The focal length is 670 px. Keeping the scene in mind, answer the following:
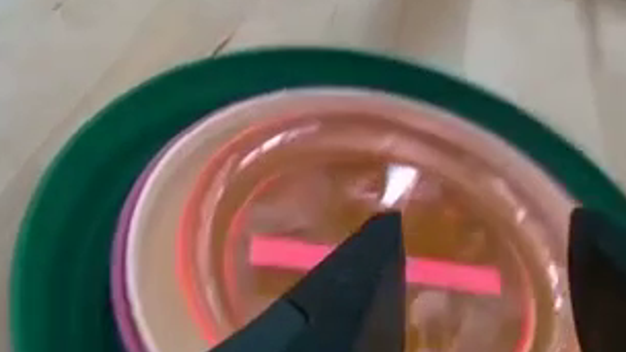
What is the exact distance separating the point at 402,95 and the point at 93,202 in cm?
14.4

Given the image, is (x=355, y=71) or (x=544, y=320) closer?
(x=544, y=320)

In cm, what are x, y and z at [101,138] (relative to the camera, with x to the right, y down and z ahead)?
(-7.7, -1.4, 26.4)

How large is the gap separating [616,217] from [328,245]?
13.9 cm

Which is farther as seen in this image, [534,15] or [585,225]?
[534,15]

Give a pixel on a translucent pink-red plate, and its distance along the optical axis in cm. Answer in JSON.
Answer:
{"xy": [464, 340], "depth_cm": 24.5}

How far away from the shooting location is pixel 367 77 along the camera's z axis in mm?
319

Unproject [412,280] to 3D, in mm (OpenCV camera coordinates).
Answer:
(39, 41, 258)

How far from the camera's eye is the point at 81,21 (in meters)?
0.380

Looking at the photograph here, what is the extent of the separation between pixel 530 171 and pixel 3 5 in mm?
288

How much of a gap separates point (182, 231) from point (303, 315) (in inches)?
7.03

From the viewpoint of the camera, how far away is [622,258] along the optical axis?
3.18 inches

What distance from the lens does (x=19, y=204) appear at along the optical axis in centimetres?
28.3

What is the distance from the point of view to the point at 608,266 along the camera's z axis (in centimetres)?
8.1

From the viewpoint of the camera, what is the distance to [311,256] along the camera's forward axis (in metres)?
0.262

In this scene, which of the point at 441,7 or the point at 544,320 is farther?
the point at 441,7

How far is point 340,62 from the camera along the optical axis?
32.1cm

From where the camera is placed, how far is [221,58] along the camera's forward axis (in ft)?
0.998
